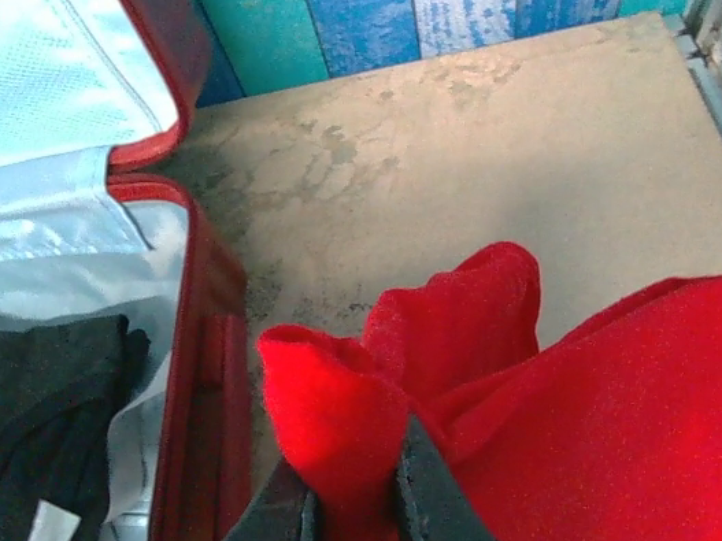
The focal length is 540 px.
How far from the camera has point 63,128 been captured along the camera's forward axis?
1.230 ft

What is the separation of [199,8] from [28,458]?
392 mm

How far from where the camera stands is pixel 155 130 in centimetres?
36.8

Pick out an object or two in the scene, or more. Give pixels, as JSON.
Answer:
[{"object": "red cloth", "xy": [596, 441]}]

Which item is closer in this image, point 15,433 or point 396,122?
point 15,433

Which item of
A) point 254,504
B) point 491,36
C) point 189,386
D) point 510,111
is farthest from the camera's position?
point 491,36

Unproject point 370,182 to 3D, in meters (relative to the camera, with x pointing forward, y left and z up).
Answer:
(0.472, -0.008, 0.077)

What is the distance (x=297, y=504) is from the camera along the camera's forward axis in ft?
0.21

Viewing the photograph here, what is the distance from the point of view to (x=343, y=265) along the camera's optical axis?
442 millimetres

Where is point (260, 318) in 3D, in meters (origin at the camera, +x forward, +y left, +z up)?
(0.436, 0.081, -0.039)

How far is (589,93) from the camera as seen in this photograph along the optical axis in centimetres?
46.7

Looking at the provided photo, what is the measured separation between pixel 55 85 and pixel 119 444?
24.4 cm

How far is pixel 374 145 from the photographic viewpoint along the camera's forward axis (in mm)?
488

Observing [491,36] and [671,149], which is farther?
[491,36]

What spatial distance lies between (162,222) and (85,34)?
134 mm

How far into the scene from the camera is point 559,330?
384 millimetres

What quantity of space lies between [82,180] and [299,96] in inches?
9.44

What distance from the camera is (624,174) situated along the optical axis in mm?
428
